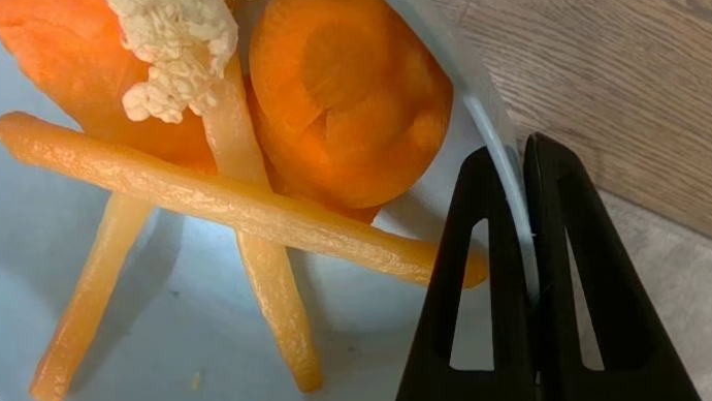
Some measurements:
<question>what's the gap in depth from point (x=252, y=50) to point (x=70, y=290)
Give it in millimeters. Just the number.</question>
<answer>34</answer>
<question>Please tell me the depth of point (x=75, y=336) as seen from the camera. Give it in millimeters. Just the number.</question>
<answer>138</answer>
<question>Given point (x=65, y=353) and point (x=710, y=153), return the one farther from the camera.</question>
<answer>point (x=710, y=153)</answer>
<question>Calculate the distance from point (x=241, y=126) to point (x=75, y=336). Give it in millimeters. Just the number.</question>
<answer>55</answer>
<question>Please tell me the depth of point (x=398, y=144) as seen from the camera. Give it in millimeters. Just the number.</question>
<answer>119</answer>
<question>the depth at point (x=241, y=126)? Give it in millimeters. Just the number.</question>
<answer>120</answer>
